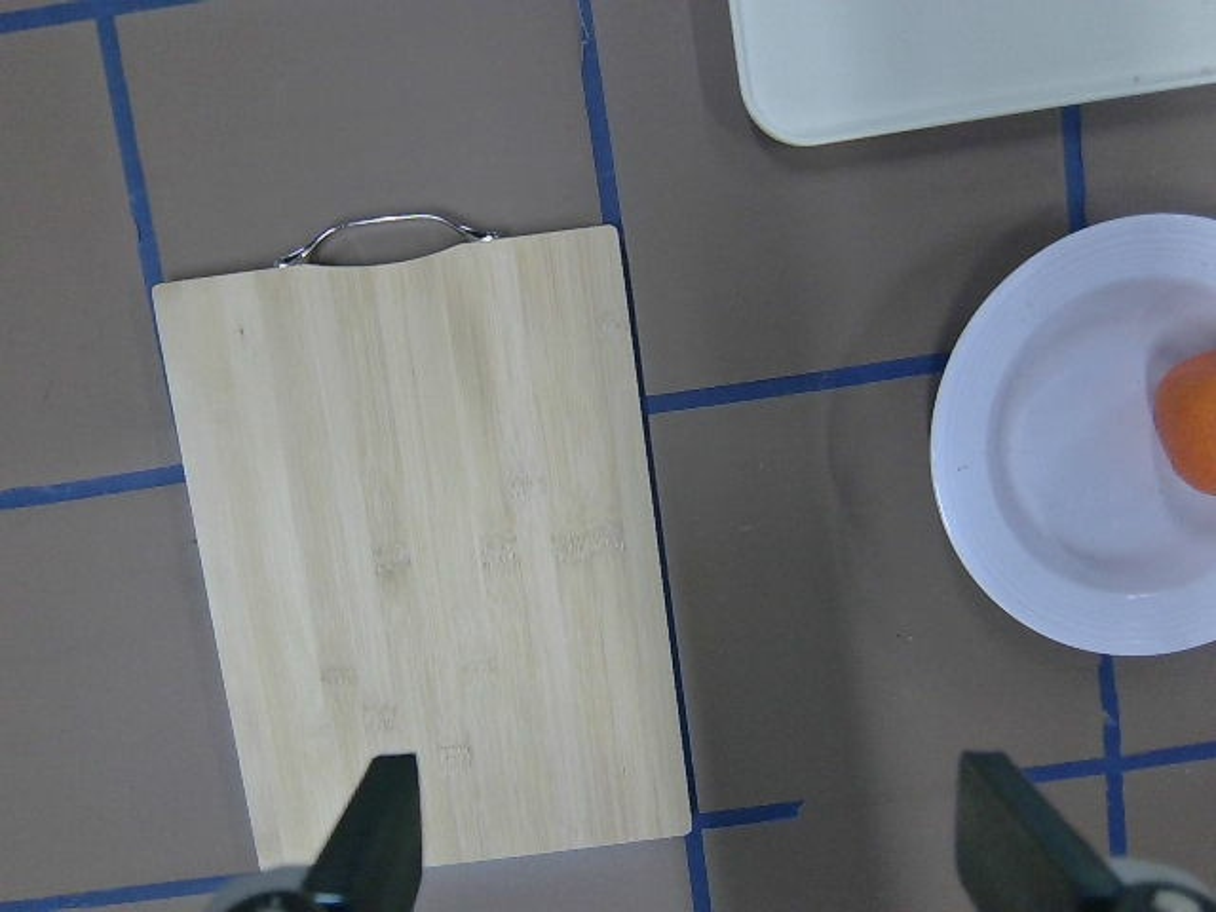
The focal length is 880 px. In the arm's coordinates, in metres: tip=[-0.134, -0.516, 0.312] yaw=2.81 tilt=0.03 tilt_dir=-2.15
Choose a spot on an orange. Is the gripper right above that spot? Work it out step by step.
Orange: at (1184, 407)
Where the gripper would land: (636, 518)
Offset right in the image ≈ 0.265 m
Offset up in the image ≈ 0.054 m
Image right, in the arm's axes = (cos(yaw), sin(yaw)) = (cos(2.81), sin(2.81)) = (-0.946, 0.326)
Image up, in the arm's axes = (-sin(yaw), cos(yaw)) = (-0.326, -0.946)
Move = offset right · image right + offset up · image up = 0.265 · (-0.946, 0.326) + 0.054 · (-0.326, -0.946) = (-0.268, 0.035) m
Target = tip + move = (-0.134, -0.516) + (-0.268, 0.035) = (-0.402, -0.481) m
Length of the move = √((-0.268)² + 0.035²) = 0.270 m
Lined up (within 0.02 m)? 0.270 ≥ 0.02, so no
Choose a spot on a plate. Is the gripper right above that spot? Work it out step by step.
Plate: at (1070, 517)
Where the gripper would land: (636, 518)
Offset right in the image ≈ 0.230 m
Offset up in the image ≈ -0.004 m
Image right, in the arm's axes = (cos(yaw), sin(yaw)) = (cos(2.81), sin(2.81)) = (-0.946, 0.326)
Image up, in the arm's axes = (-sin(yaw), cos(yaw)) = (-0.326, -0.946)
Move = offset right · image right + offset up · image up = 0.230 · (-0.946, 0.326) + (-0.004) · (-0.326, -0.946) = (-0.216, 0.079) m
Target = tip + move = (-0.134, -0.516) + (-0.216, 0.079) = (-0.350, -0.437) m
Length of the move = √((-0.216)² + 0.079²) = 0.230 m
Lined up (within 0.02 m)? 0.230 ≥ 0.02, so no
